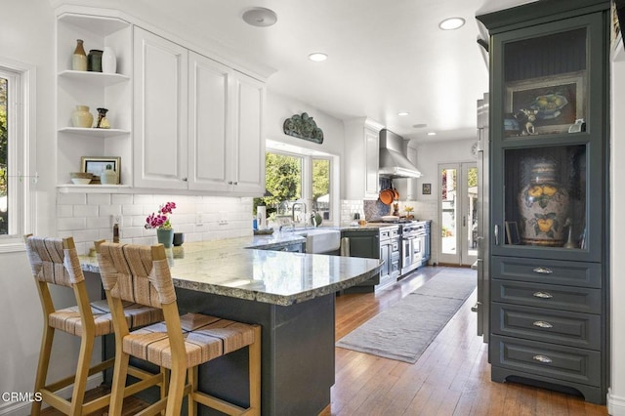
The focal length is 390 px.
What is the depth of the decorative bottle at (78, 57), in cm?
249.0
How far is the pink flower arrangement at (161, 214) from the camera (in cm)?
286.3
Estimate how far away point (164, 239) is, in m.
2.83
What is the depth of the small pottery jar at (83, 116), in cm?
248.4
